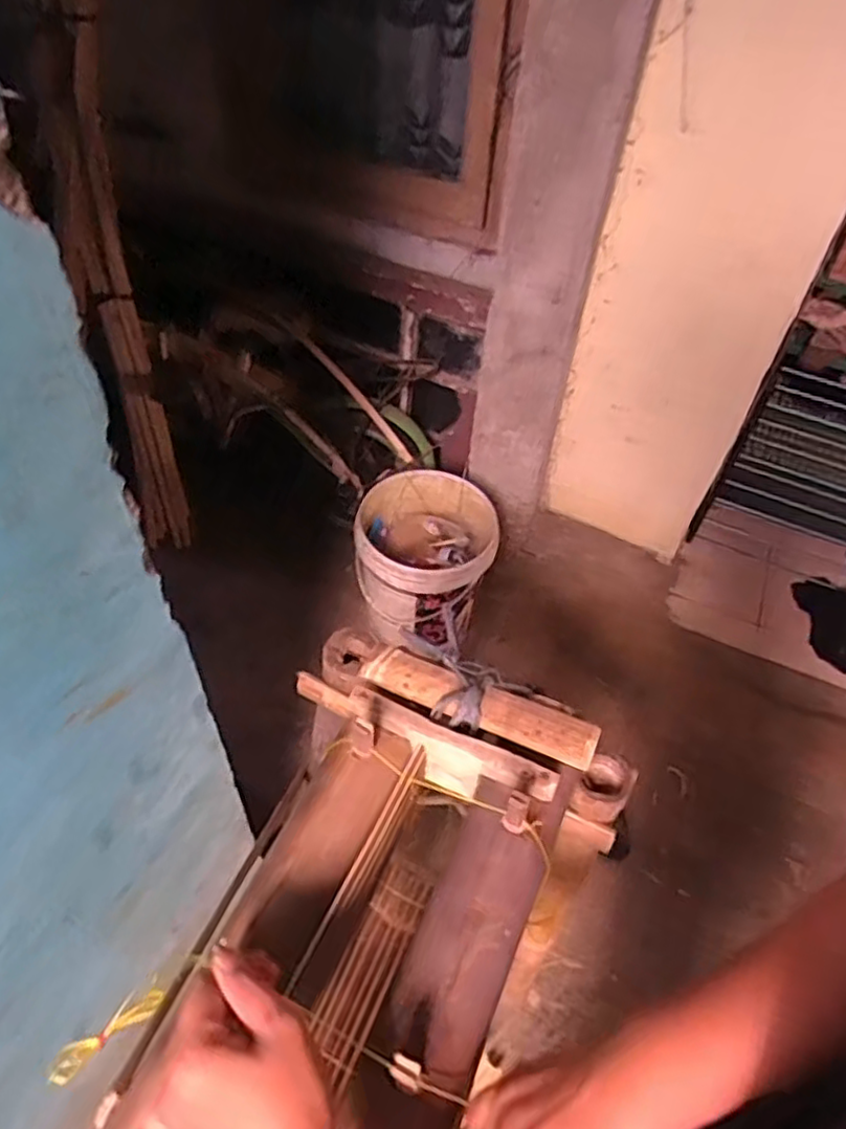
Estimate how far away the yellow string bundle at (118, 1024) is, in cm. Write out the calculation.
Endpoints: (47, 1079), (161, 989)
Real span ~ 11.7 cm
Span in the image = sqrt((161 - 47)**2 + (1079 - 989)**2) = 145 px
Focal length ~ 700 px
Depth = focal length * real span / span in the image = 700 * 11.7 / 145 = 56.5 cm
